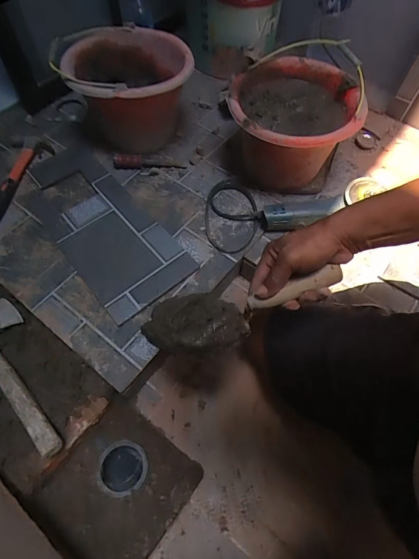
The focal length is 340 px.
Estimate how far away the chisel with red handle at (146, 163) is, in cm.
86.3
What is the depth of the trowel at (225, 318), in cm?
46.6
